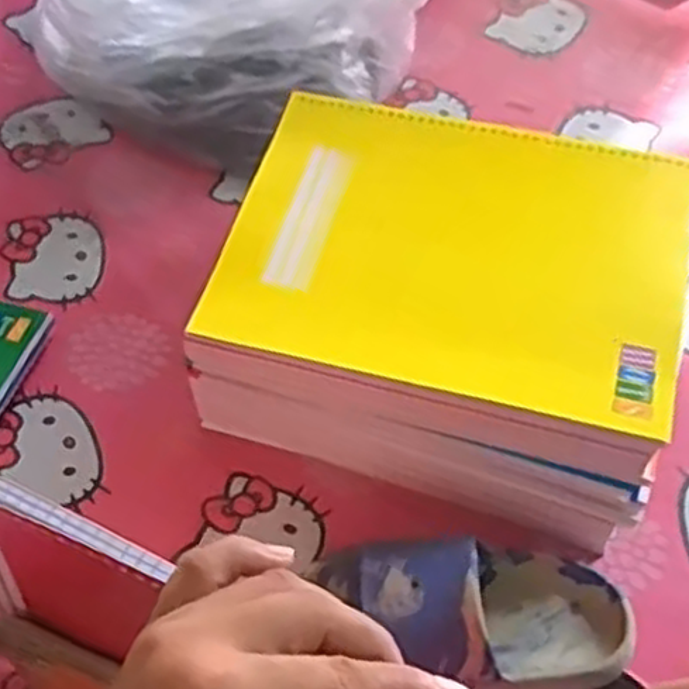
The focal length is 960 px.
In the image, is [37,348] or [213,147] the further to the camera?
[213,147]

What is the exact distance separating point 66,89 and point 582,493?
50.4 cm

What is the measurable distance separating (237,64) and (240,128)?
0.047m

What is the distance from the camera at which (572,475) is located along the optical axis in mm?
516

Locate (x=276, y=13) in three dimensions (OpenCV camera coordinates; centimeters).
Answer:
(-4.9, -22.8, 68.6)

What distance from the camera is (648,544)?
1.812ft

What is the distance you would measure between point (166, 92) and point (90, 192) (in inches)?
3.62

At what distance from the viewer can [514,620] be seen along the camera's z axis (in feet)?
1.643

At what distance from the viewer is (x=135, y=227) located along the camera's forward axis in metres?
0.684

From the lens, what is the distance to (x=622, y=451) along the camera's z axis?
49.6 centimetres

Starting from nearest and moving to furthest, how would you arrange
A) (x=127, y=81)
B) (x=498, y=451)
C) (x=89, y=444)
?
(x=498, y=451)
(x=89, y=444)
(x=127, y=81)

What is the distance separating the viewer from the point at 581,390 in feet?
1.663

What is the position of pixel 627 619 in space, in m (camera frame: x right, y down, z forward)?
(0.146, 0.144, 0.505)

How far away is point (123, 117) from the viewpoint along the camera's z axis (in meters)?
0.747

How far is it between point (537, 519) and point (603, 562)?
5.0 cm

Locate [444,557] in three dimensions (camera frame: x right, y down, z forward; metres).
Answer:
(0.049, 0.107, 0.479)

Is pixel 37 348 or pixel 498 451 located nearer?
pixel 498 451

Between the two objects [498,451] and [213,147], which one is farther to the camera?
[213,147]

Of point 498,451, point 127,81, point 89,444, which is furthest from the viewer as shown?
point 127,81

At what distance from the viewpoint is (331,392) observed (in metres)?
0.529

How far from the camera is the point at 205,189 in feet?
2.329

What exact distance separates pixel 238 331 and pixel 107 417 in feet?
0.404
